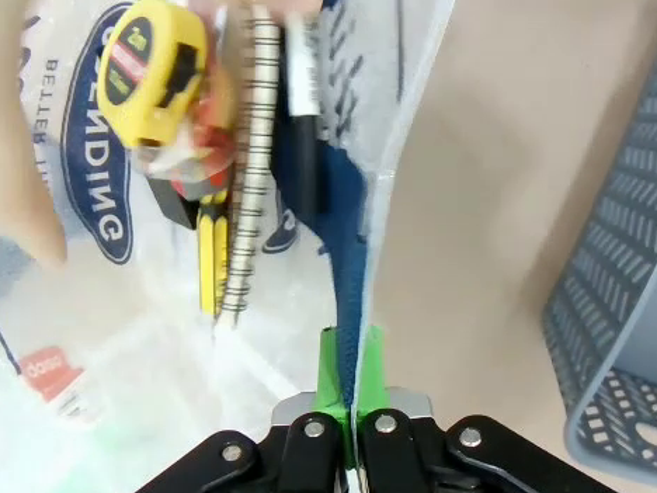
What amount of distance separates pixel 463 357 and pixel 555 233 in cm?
9.5

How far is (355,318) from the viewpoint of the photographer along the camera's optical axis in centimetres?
12.3

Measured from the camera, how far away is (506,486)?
85 mm

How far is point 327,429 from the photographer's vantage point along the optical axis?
104mm

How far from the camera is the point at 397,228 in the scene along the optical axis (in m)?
0.296

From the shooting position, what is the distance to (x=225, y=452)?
0.097 metres

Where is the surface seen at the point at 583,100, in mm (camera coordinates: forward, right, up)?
(257, 144, 84)

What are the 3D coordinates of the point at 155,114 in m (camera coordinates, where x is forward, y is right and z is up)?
(0.177, -0.065, 0.048)

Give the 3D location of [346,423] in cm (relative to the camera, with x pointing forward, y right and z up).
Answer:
(11.2, 0.4, -4.1)

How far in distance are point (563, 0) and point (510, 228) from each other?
139 millimetres

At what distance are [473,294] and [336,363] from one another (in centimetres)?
18.6

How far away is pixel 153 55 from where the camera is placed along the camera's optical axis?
0.553ft

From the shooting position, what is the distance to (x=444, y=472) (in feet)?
0.307

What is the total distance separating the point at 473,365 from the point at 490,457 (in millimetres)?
225

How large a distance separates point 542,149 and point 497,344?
0.122 meters

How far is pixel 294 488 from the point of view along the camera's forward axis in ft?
0.284

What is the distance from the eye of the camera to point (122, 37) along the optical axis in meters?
0.178
